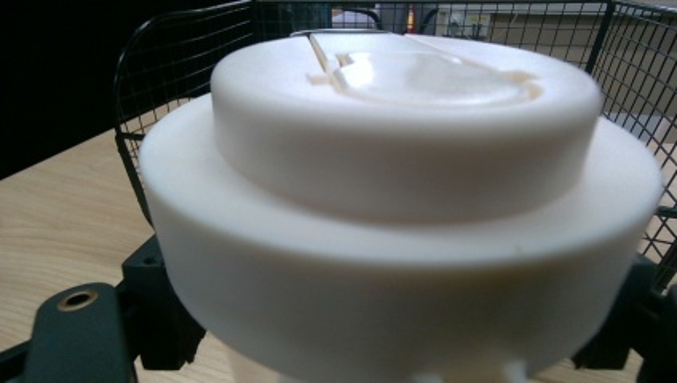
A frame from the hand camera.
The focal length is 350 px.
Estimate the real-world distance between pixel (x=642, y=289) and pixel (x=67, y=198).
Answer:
Approximately 436 mm.
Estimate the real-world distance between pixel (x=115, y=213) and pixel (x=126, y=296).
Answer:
Approximately 296 mm.
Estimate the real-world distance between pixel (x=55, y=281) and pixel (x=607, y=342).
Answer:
Approximately 326 mm.
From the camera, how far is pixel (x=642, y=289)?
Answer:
Approximately 77 mm.
